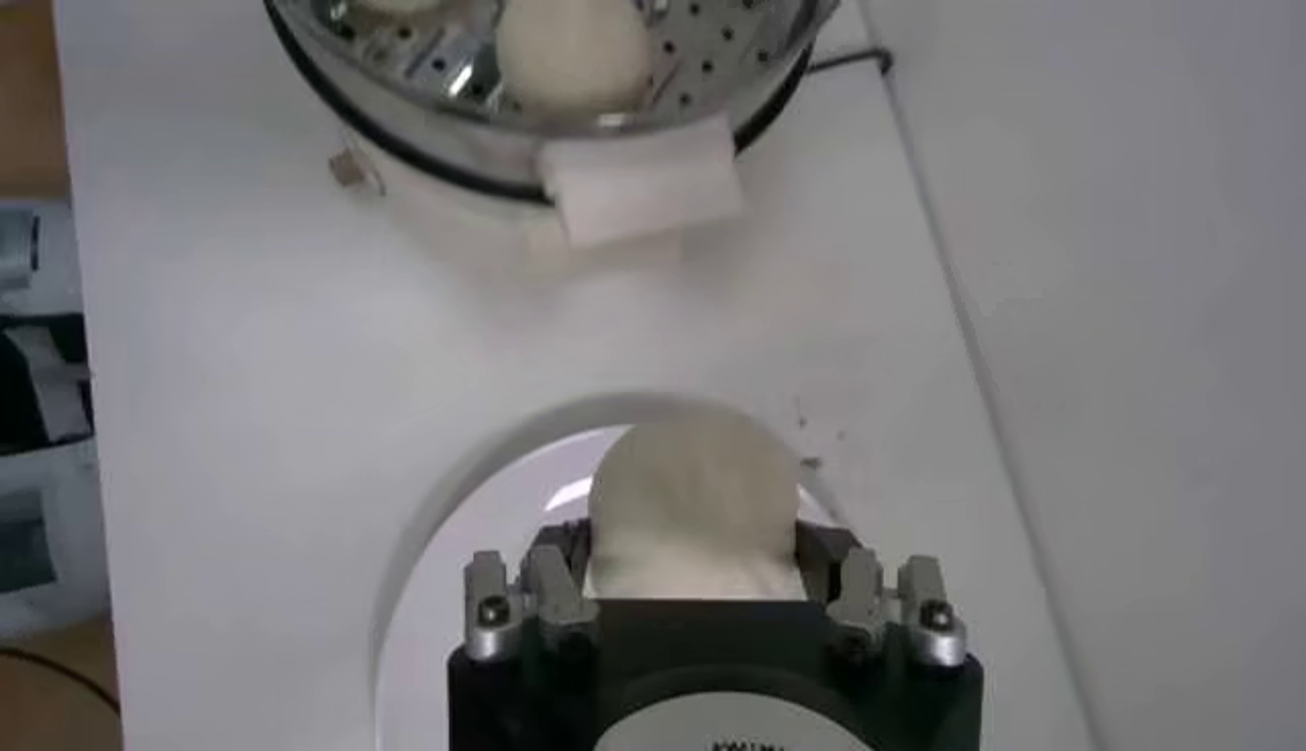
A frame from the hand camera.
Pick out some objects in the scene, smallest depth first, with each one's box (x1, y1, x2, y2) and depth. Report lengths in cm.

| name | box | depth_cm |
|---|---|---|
| metal steamer pot | [265, 0, 839, 206] | 36.6 |
| white plate | [375, 424, 843, 751] | 42.6 |

